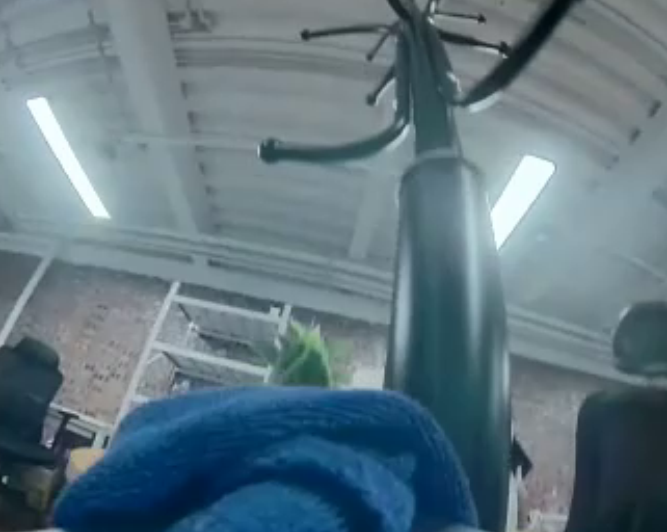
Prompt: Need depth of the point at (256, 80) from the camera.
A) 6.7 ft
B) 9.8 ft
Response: A

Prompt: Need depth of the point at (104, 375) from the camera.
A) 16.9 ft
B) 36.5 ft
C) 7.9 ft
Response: C

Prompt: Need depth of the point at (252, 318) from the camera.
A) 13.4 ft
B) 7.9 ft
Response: B

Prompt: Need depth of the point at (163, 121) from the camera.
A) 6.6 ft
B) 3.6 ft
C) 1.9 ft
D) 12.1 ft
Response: A

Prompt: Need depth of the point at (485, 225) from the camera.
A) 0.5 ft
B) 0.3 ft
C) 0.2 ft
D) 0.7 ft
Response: A

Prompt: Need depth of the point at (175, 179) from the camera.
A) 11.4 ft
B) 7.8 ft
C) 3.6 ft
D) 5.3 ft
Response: B

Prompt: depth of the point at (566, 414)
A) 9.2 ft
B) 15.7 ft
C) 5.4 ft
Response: A

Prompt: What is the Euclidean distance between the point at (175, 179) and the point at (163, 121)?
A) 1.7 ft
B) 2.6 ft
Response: A

